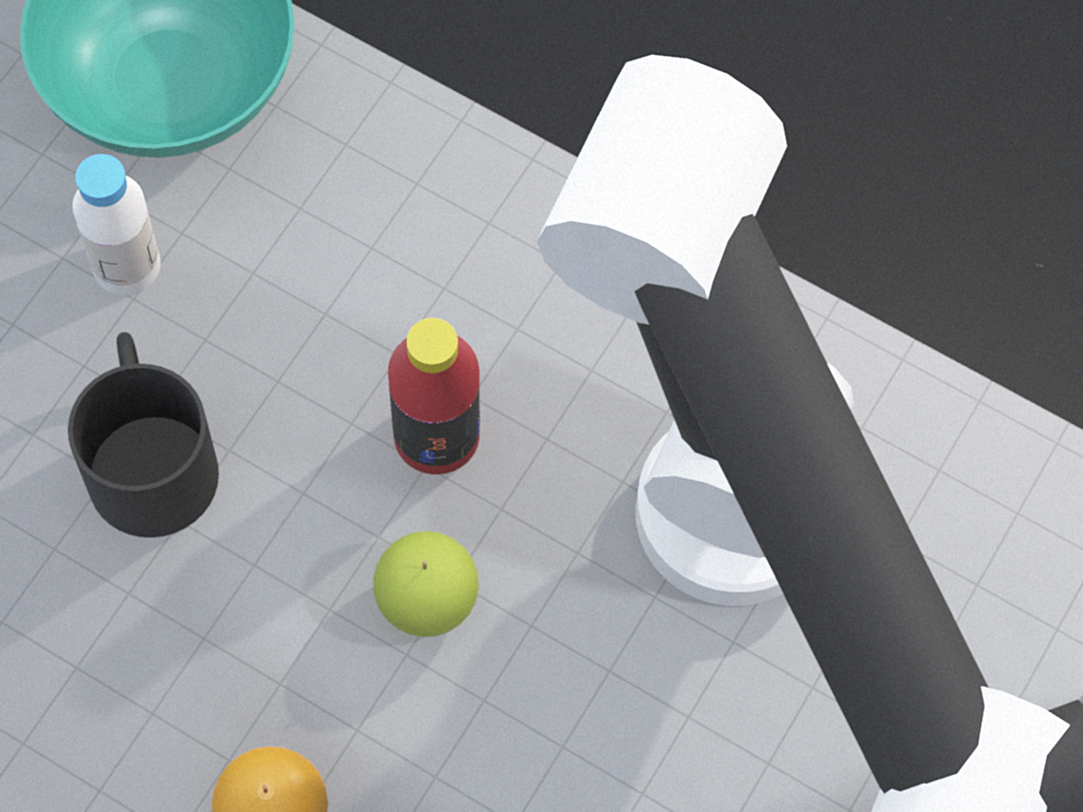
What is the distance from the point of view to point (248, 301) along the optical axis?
1.688 meters

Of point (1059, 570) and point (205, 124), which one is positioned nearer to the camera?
point (1059, 570)

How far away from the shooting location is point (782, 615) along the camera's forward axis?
1.611 m

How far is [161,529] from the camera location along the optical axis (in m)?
1.612

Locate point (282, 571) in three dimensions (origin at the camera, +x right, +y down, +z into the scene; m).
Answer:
(-0.163, 0.104, 1.616)

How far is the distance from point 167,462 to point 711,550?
0.351 metres

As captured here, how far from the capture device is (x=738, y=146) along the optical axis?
4.141 ft

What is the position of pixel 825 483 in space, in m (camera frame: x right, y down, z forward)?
(0.139, 0.038, 1.257)

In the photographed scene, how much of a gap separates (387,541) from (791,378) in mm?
439

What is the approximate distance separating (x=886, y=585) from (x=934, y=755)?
0.086 metres

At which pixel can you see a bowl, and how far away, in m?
[156,68], 1.751 m

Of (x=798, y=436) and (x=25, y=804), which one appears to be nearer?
(x=798, y=436)

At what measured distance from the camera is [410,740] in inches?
62.03

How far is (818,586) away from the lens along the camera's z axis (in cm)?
126.2

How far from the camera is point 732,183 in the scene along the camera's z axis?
126.0 centimetres

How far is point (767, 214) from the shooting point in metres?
2.641

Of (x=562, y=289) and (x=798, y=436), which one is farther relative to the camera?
(x=562, y=289)

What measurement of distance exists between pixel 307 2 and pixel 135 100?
1012 millimetres
